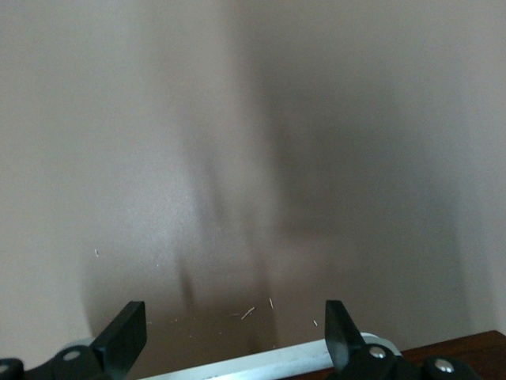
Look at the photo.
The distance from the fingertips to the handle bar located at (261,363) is three centimetres.
